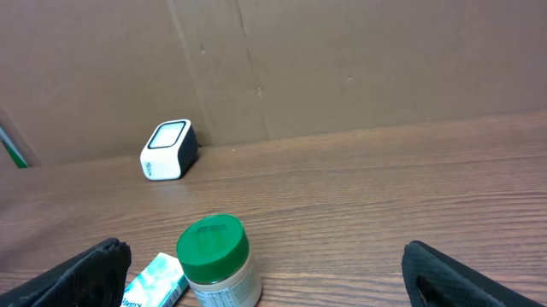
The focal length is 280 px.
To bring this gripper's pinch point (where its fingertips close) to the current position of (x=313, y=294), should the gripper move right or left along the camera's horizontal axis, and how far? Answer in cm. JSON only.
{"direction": "right", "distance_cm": 4.3}

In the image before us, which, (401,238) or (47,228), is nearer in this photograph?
(401,238)

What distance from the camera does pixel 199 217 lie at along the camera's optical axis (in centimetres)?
43.8

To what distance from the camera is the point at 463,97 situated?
536 millimetres

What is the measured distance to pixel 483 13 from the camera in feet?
1.529

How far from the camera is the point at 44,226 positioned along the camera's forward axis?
0.510 m

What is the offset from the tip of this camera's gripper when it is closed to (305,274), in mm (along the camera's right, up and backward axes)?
(38, -99, -208)

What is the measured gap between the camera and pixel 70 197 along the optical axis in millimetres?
598

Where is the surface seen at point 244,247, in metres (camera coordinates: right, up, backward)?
(-0.025, -0.087, -0.253)

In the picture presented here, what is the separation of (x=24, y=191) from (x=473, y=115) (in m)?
1.046

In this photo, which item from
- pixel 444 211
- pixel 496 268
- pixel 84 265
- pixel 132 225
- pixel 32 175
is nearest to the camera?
pixel 84 265

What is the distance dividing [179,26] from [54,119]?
1.631ft

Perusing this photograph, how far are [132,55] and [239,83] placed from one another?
0.261 metres

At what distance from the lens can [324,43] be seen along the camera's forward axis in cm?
54.0

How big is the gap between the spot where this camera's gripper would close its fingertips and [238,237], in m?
0.165

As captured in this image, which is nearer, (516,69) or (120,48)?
(516,69)

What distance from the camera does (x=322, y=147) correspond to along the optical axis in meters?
0.565

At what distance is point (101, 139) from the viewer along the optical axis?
30.50 inches

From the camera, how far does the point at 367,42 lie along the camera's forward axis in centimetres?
52.3

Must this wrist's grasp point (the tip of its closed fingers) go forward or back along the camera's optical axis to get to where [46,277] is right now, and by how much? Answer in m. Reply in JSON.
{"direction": "back", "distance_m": 0.029}

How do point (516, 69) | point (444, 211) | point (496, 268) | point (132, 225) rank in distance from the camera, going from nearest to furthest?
point (496, 268), point (444, 211), point (132, 225), point (516, 69)

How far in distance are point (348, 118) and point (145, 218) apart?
44.3 centimetres

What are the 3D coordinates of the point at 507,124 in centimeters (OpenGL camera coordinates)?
(42.7, 5.1, -49.6)

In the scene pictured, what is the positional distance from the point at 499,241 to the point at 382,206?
12.5 cm

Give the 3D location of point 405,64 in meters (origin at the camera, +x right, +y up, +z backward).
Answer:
(0.257, 0.169, -0.528)

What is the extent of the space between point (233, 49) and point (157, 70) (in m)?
0.194
